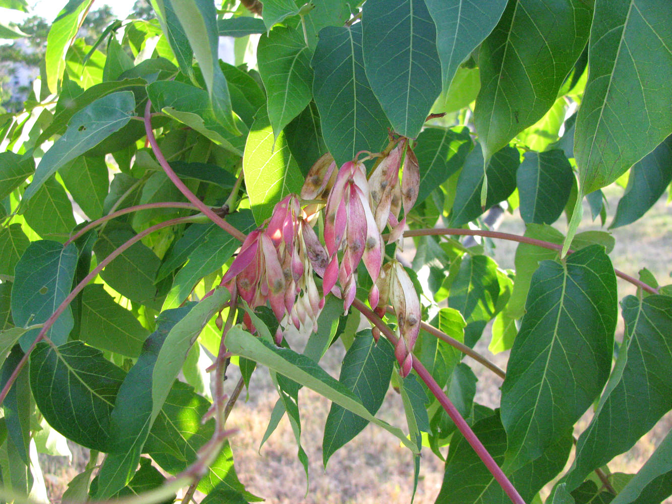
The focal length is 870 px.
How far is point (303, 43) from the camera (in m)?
0.444
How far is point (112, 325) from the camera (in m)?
0.535
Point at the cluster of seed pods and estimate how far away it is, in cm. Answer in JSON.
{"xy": [343, 247], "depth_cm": 39.0}
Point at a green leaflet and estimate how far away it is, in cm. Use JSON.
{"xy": [558, 352], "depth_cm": 45.7}
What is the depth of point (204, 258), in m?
0.460
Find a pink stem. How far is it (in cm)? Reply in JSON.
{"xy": [518, 240], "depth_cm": 46.8}
